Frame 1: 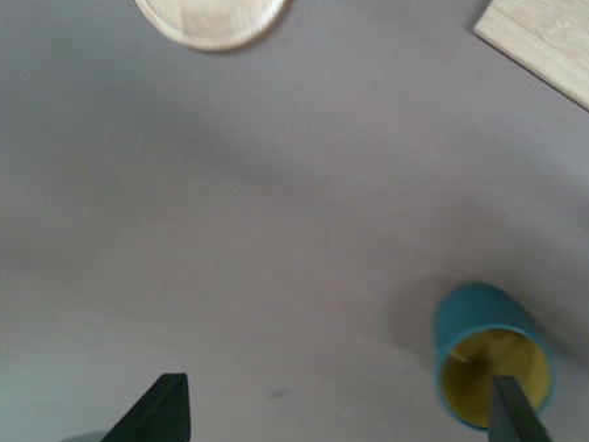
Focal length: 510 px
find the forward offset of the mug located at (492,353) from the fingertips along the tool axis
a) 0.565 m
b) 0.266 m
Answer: b
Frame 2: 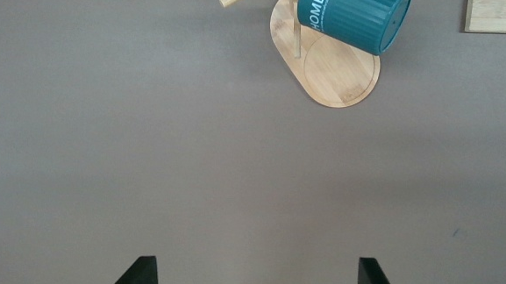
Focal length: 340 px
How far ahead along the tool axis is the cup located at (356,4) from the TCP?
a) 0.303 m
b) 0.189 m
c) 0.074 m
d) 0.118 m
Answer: b
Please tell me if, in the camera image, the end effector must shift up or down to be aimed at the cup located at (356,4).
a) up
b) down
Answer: a
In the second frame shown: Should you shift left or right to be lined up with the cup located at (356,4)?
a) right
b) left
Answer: a
